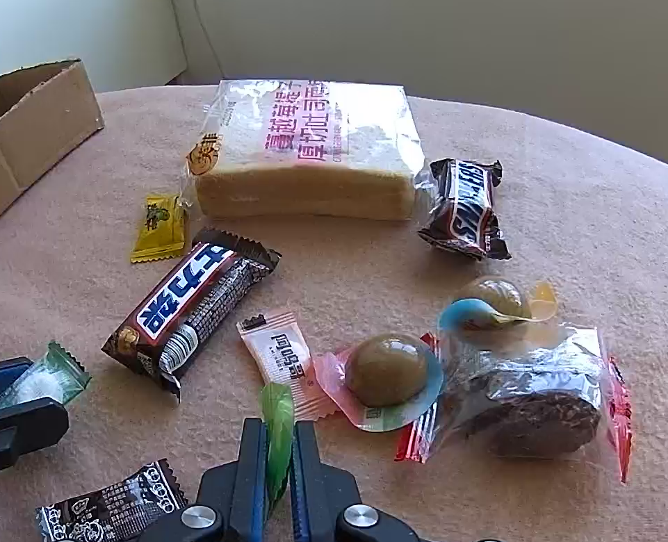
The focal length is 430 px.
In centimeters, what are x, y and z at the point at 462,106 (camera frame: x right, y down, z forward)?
(9.8, -12.3, 29.4)

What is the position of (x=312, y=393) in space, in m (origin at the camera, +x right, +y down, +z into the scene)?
(-0.007, 0.042, 0.142)

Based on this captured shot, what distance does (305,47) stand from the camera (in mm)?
646

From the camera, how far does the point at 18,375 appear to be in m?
0.124

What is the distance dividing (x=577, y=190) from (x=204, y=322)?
0.219m

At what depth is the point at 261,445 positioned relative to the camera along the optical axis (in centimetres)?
9.9

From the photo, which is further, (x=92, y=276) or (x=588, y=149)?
(x=588, y=149)

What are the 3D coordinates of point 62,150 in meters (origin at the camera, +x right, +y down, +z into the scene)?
(-0.201, -0.099, 0.270)

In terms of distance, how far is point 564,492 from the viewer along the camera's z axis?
0.113 meters

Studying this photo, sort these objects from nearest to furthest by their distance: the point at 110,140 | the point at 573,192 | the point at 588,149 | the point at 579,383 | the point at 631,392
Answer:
the point at 579,383 → the point at 631,392 → the point at 573,192 → the point at 588,149 → the point at 110,140

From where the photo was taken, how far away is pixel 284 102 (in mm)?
212

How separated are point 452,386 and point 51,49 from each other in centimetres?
61.6

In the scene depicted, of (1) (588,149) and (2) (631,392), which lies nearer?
(2) (631,392)

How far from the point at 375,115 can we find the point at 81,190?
18.8 centimetres

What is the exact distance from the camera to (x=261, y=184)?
0.630ft

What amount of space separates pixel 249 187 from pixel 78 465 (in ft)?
0.456

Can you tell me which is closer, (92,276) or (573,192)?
(92,276)

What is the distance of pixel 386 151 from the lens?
0.195m

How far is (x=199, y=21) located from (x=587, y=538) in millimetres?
829

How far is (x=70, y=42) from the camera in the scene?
461mm

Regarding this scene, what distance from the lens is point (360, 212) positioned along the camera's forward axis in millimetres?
201

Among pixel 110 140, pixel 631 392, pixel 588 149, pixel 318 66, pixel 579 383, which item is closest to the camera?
pixel 579 383

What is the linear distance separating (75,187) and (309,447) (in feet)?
0.796
